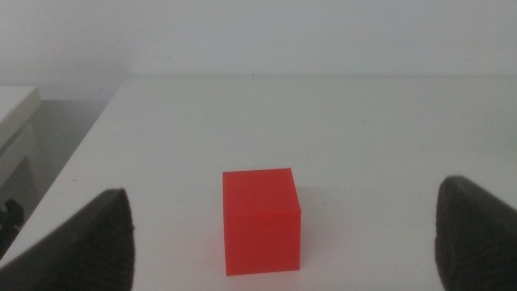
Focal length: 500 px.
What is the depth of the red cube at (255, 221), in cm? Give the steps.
True size ~ 5.3 cm
Edges: (223, 223), (301, 219)
Apparent size = sqrt((301 - 223)**2 + (223 - 219)**2) = 78 px
Depth = focal length * true size / apparent size = 500 * 5.3 / 78 = 34.0 cm
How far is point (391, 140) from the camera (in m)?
0.516
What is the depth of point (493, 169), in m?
0.463
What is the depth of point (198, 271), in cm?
35.9
